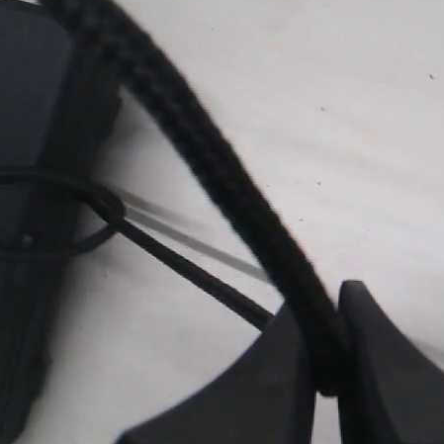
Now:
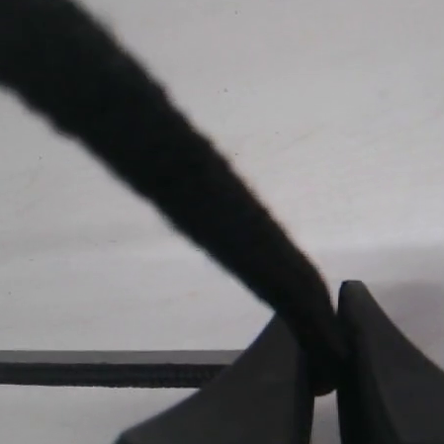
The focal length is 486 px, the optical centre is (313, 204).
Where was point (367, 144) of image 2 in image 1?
out of view
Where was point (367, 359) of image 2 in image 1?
on the gripper
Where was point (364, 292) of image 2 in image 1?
on the gripper
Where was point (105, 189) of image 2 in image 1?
[431, 286]
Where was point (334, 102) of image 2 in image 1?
out of view
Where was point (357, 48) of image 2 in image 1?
out of view
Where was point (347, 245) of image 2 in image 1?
out of view
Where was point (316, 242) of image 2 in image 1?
out of view
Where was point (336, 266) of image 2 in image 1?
out of view
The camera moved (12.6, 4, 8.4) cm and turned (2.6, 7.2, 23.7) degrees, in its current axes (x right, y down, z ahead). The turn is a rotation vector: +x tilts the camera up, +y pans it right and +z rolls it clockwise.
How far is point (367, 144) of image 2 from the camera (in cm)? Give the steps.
Match in image 1: out of view, so can't triangulate
Estimated depth ≈ 16.8 cm
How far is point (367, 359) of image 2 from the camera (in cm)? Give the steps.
Match in image 1: it moves with the camera, so can't triangulate
Estimated depth ≈ 8.0 cm
